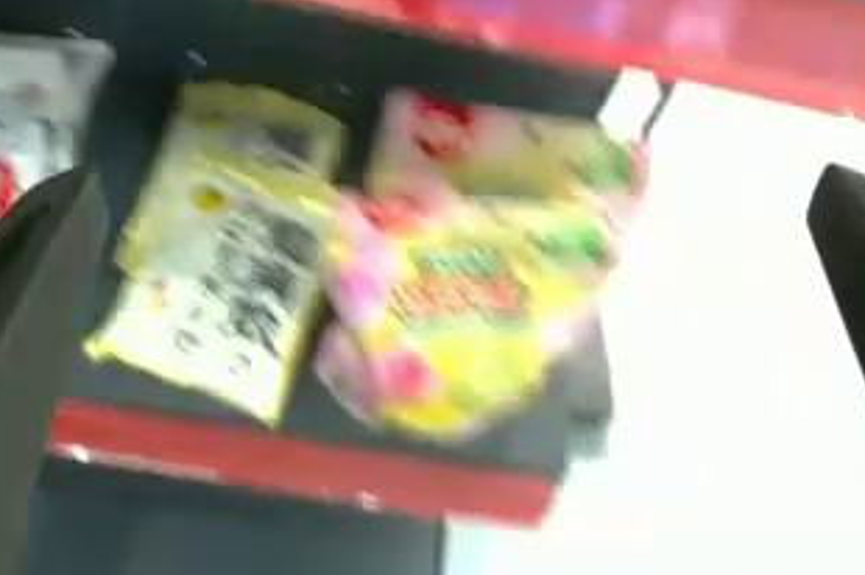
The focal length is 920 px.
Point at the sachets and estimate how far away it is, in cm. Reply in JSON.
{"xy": [213, 258], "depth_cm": 65.0}
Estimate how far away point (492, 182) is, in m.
0.546
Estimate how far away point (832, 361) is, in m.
1.381
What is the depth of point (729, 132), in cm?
158.6
